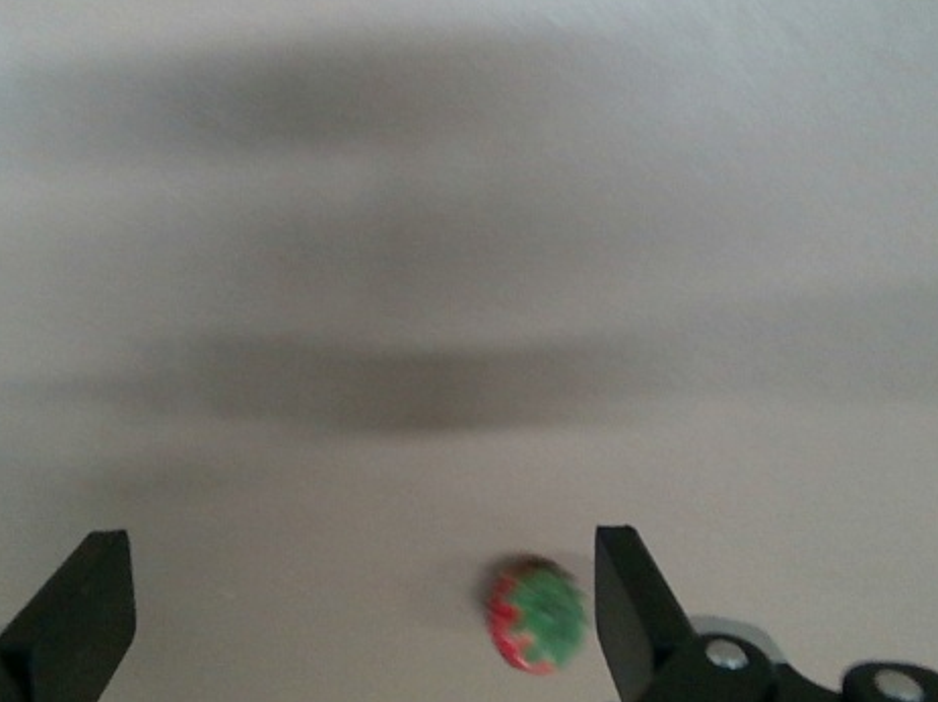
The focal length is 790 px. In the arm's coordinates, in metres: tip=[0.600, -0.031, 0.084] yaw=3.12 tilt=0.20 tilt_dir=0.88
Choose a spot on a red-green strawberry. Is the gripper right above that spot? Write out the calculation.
Red-green strawberry: at (537, 603)
Spot straight below the gripper: (416, 366)
Offset right in the image ≈ 0.040 m
Offset up in the image ≈ -0.073 m
Image right, in the arm's axes = (cos(yaw), sin(yaw)) = (cos(3.12), sin(3.12)) = (-1.000, 0.022)
Image up, in the arm's axes = (-sin(yaw), cos(yaw)) = (-0.022, -1.000)
Move = offset right * image right + offset up * image up = 0.040 * (-1.000, 0.022) + (-0.073) * (-0.022, -1.000) = (-0.038, 0.074) m
Target = tip + move = (0.600, -0.031) + (-0.038, 0.074) = (0.562, 0.043) m
Length of the move = sqrt((-0.038)^2 + 0.074^2) = 0.083 m
Lined up (within 0.02 m)? 0.083 >= 0.02, so no
